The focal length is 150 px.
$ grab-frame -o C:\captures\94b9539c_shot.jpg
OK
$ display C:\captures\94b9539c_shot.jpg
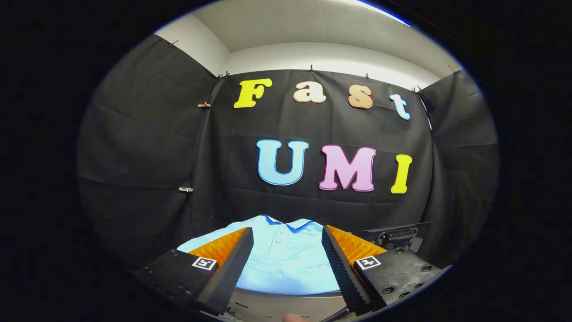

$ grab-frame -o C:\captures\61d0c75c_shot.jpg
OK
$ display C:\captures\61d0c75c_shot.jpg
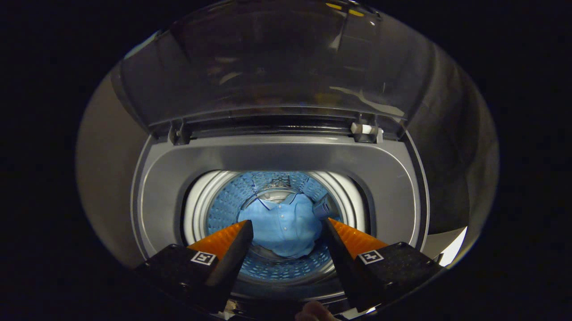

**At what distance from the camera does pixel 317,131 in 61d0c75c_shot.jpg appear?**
5.4 in

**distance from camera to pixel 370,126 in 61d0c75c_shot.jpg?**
4.9 in

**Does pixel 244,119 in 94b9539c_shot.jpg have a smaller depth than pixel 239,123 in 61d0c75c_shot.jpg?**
No

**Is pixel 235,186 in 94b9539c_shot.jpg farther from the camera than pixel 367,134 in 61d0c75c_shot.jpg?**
Yes

